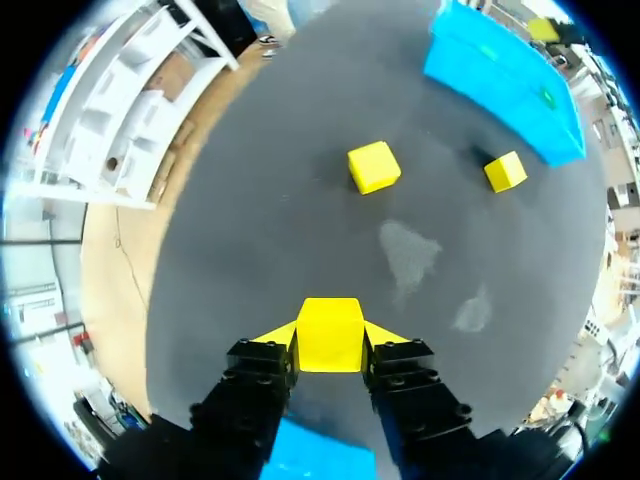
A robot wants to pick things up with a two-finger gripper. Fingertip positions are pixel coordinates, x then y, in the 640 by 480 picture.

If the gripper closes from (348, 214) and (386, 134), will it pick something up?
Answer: Yes

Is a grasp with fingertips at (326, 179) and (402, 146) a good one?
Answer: Yes

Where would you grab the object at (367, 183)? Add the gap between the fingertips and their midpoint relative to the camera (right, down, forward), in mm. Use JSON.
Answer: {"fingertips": [[342, 183], [399, 162]], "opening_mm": 55, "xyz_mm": [36, -63, 173]}

